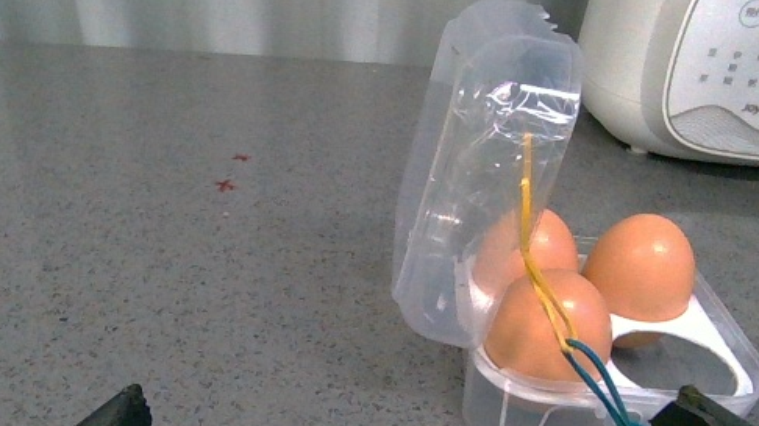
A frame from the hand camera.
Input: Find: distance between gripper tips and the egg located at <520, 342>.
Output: The gap between the jaw tips and the egg located at <520, 342> is about 4.6 inches.
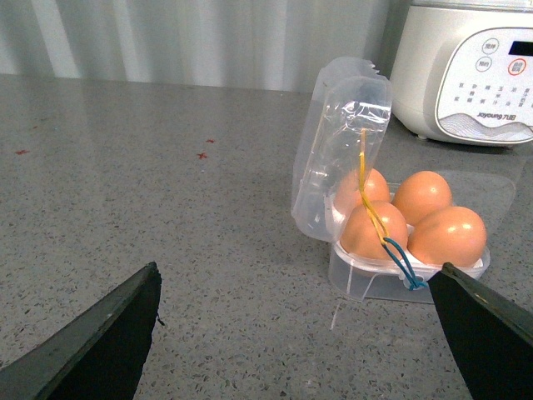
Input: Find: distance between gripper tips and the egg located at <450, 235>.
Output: The gap between the jaw tips and the egg located at <450, 235> is about 5.7 inches.
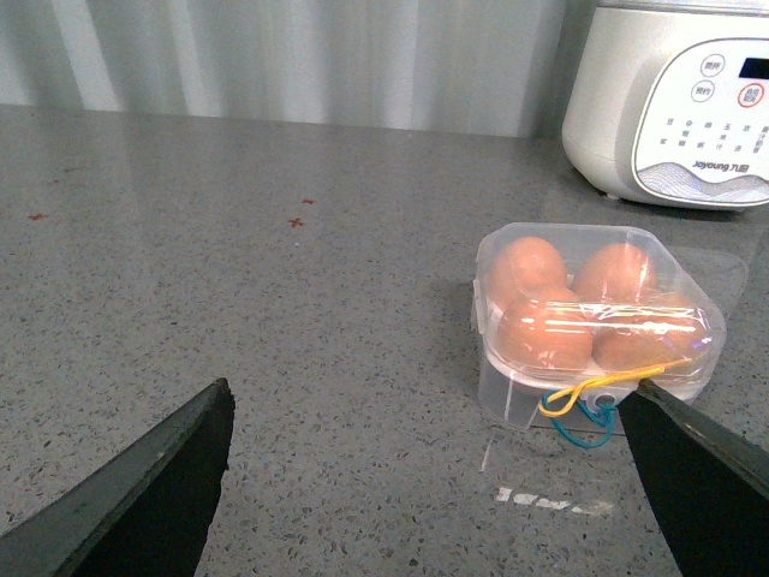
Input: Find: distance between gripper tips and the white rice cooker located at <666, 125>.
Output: The gap between the jaw tips and the white rice cooker located at <666, 125> is about 16.6 inches.
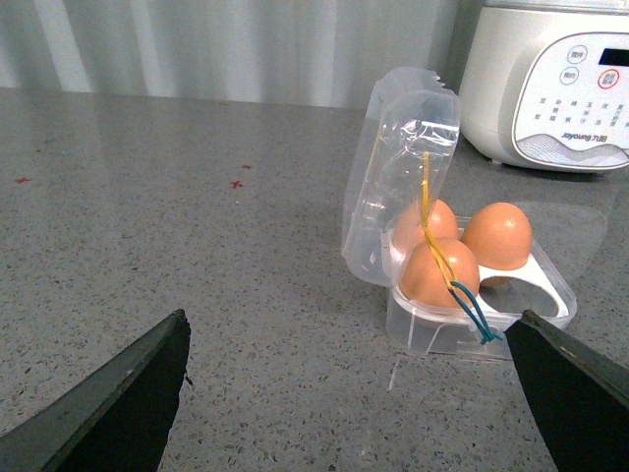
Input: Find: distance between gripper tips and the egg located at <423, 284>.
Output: The gap between the jaw tips and the egg located at <423, 284> is about 4.6 inches.
